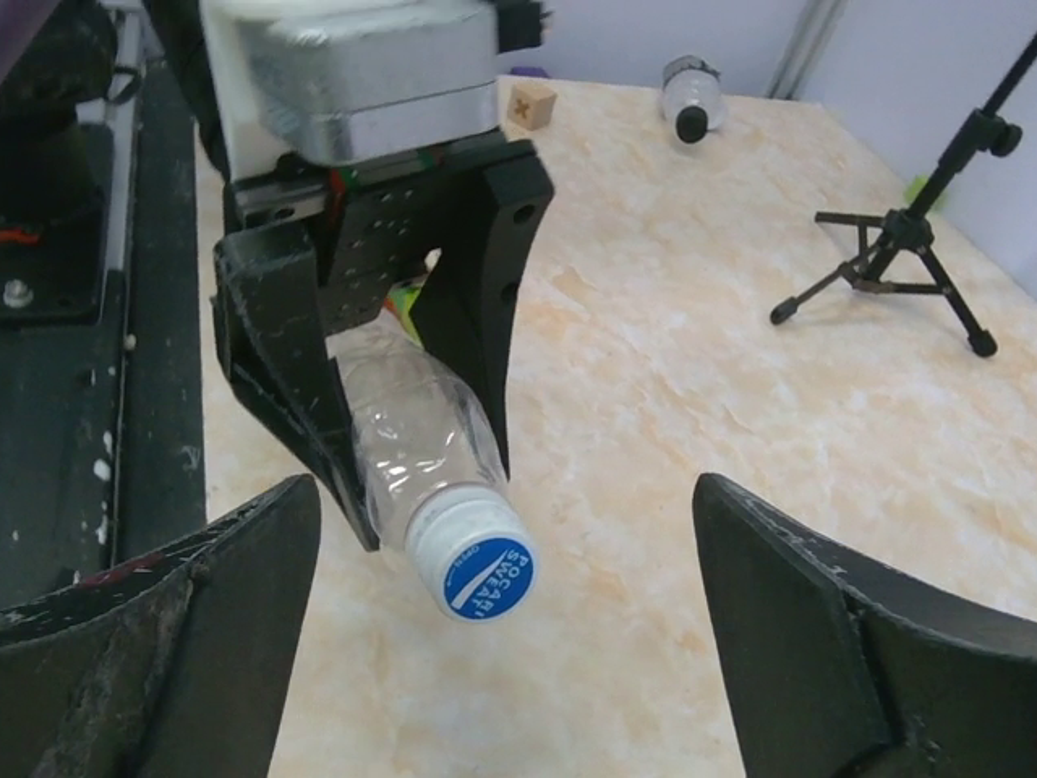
Operator: Held up at the same distance, which would hide a smaller area of the wall behind it, the white cap at 472,555 or the bottle at 691,88?
a) the bottle
b) the white cap
Robot: b
Operator: If the bottle at 691,88 were pulled directly toward the white cap at 472,555, would it move to the right or left in the image?
a) right
b) left
Robot: b
Operator: Which would survive longer if the image were gradually cropped from the left: the white cap at 472,555 or the bottle at 691,88?
a) the bottle
b) the white cap
Robot: a
Operator: Suppose one were moved onto the camera's line of sight to the other, both keeping their distances. Which of the bottle at 691,88 or the white cap at 472,555 would do the blocking?
a) the white cap
b) the bottle
Robot: a
Operator: Should a claim that the white cap at 472,555 takes up more space than the bottle at 691,88 be corrected?
a) yes
b) no
Robot: a
